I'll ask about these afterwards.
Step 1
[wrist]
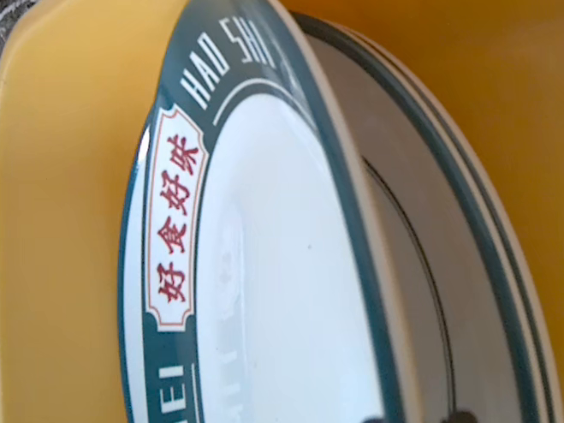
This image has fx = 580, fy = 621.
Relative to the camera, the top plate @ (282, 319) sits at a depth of 7.5 inches.
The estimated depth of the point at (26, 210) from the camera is 9.8 inches.
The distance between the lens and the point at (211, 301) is 8.9 inches.
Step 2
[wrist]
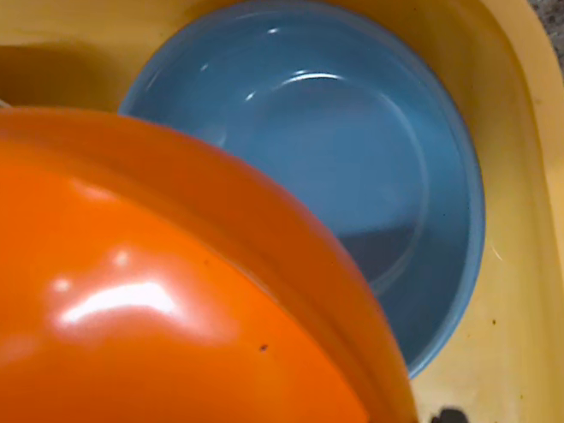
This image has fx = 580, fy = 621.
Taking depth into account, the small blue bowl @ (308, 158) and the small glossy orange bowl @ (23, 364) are 4.1 inches apart.
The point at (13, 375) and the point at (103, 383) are 0.7 inches apart.
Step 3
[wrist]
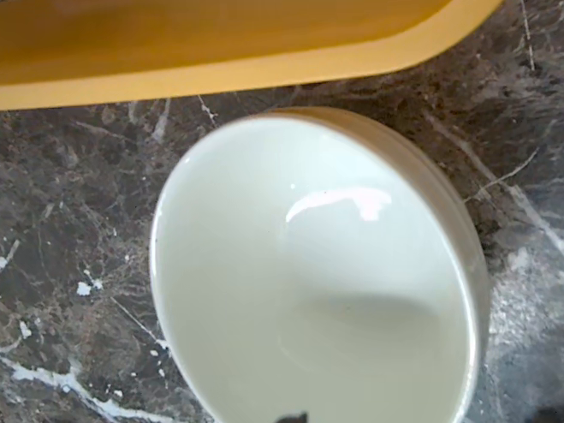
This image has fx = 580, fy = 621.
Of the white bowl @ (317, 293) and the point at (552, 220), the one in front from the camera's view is the point at (552, 220).
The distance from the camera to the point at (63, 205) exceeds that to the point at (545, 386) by 4.8 inches.
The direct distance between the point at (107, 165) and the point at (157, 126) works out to 1.6 inches.
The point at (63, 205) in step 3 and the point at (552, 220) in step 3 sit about 9.9 inches from each other.
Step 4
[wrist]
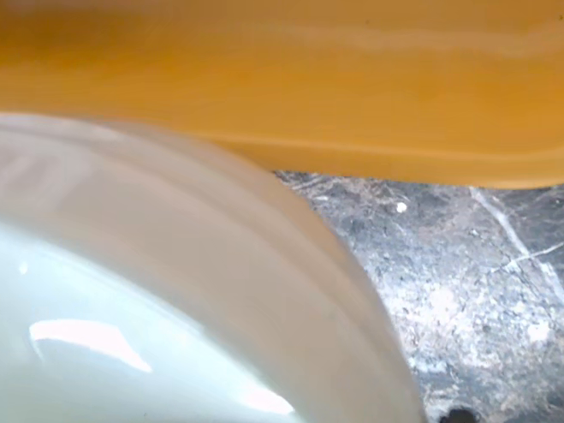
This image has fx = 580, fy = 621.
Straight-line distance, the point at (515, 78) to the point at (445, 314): 3.8 inches.
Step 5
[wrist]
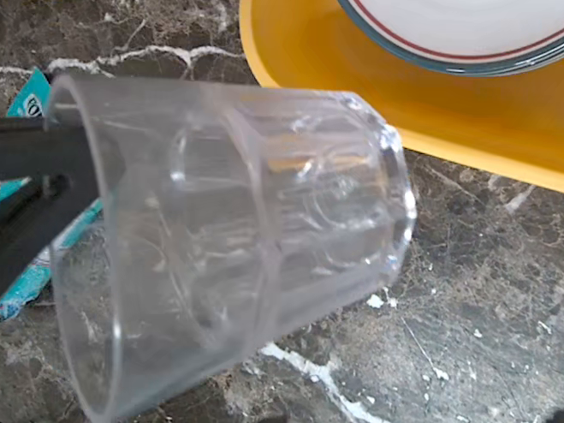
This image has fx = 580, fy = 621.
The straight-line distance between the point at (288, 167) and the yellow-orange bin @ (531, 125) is 7.1 inches.
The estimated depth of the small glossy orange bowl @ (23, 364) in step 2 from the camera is 5.4 inches.
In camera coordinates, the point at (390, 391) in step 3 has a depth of 8.3 inches.
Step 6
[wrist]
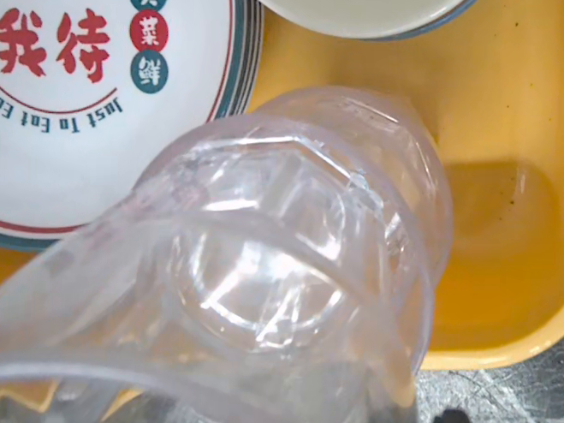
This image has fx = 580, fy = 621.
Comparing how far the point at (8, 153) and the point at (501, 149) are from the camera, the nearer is the point at (501, 149).
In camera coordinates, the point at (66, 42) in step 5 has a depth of 20.4 inches.
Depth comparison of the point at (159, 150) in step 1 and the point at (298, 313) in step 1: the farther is the point at (159, 150) in step 1.
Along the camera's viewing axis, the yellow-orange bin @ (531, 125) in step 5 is 11.1 inches out.
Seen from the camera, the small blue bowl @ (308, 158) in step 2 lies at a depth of 8.2 inches.
